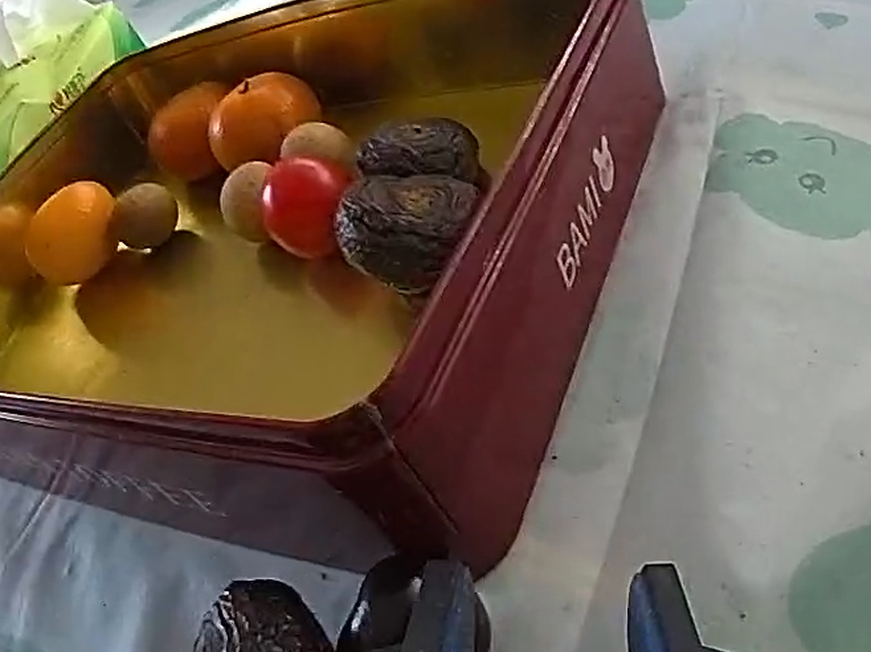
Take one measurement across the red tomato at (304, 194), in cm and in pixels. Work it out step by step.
Physical size ≈ 2.7 cm
Opposite edges: (290, 252), (313, 159)
Size in the image = √((313 − 290)² + (252 − 159)²) = 96 px
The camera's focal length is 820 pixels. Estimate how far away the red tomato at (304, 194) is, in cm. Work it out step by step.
Depth = focal length × physical size / size in the image = 820 × 2.7 / 96 = 23.1 cm
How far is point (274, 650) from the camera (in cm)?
12.2
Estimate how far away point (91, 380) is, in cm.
23.6
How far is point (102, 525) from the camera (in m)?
0.192
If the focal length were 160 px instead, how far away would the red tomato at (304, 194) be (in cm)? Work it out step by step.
Depth = focal length × physical size / size in the image = 160 × 2.7 / 96 = 4.5 cm
